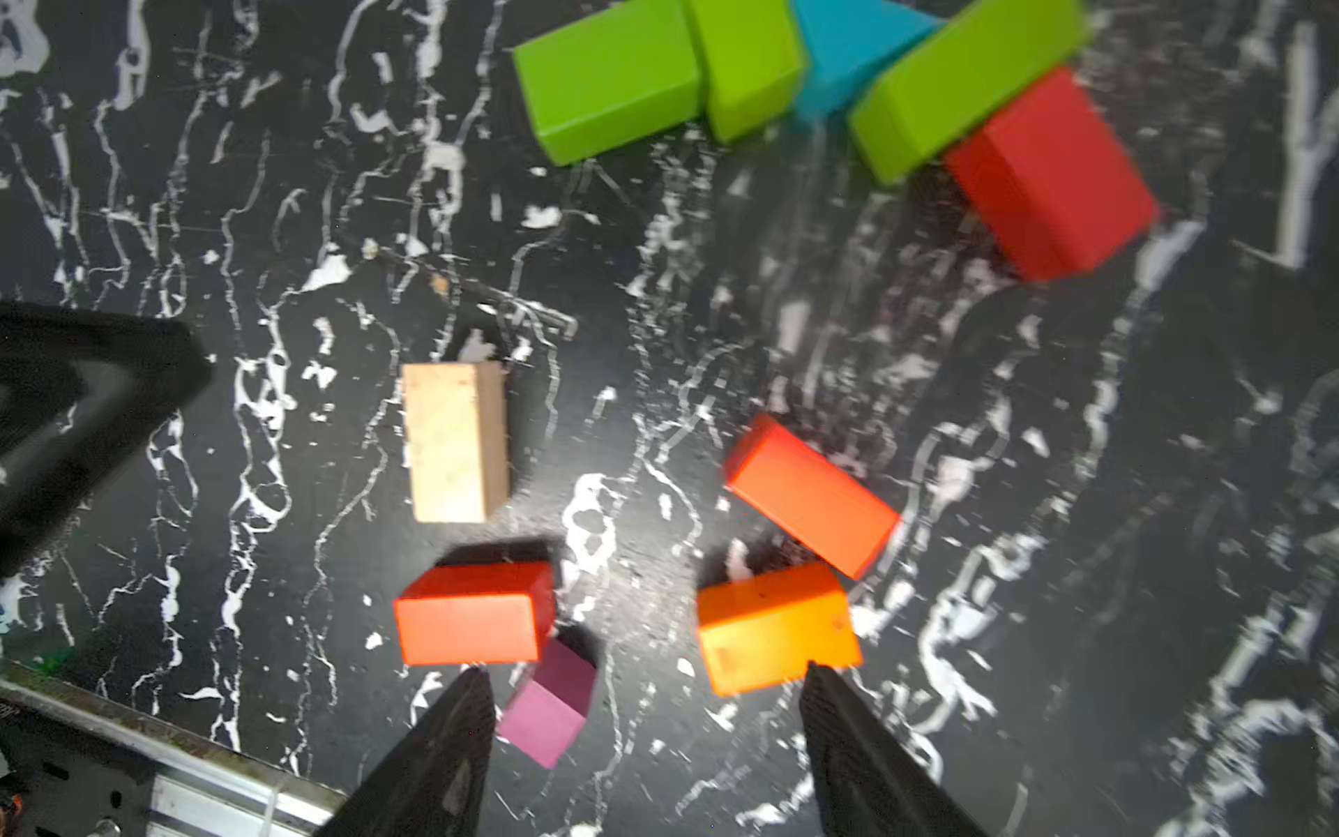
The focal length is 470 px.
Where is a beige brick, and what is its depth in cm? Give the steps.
Location: (454, 441)
Edge pixels: (452, 362), (461, 522)
Apparent span = sqrt((461 - 452)^2 + (522 - 362)^2) = 160 px
Actual span ≈ 5.8 cm
Depth = focal length * actual span / apparent span = 470 * 5.8 / 160 = 17.0 cm
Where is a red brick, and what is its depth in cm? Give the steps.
Location: (1052, 175)
Edge pixels: (1002, 108), (1104, 260)
Apparent span = sqrt((1104 - 1002)^2 + (260 - 108)^2) = 183 px
Actual span ≈ 5.9 cm
Depth = focal length * actual span / apparent span = 470 * 5.9 / 183 = 15.2 cm
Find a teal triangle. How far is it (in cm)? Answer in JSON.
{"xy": [848, 50], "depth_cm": 15.4}
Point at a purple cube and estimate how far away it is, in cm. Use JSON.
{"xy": [546, 700], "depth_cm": 19.4}
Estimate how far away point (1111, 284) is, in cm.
18.5
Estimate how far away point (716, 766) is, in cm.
22.6
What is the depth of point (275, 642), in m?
0.234
